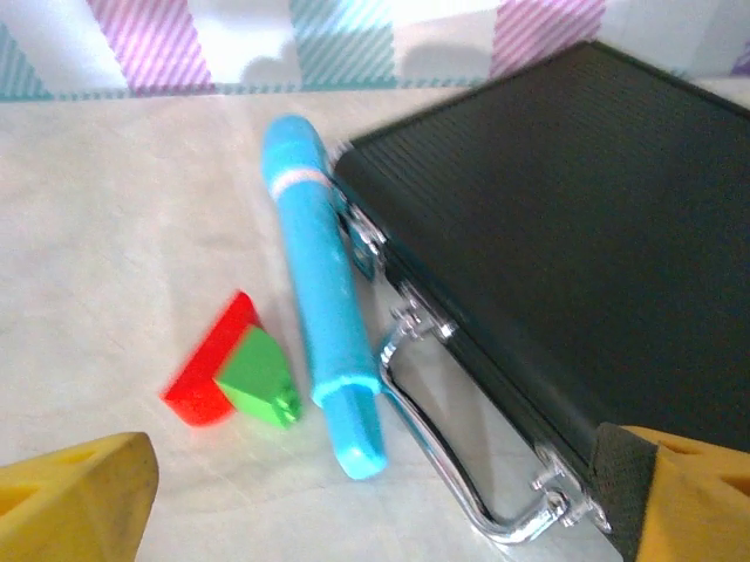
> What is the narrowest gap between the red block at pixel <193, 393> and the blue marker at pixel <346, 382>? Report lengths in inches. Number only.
0.7
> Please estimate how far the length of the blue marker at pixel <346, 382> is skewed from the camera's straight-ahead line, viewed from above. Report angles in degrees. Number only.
7
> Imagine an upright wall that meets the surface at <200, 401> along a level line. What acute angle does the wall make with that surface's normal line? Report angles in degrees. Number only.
87
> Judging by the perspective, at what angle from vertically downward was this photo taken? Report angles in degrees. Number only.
38
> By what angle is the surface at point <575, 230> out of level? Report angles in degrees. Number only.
0
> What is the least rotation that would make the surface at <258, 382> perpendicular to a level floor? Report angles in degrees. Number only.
89
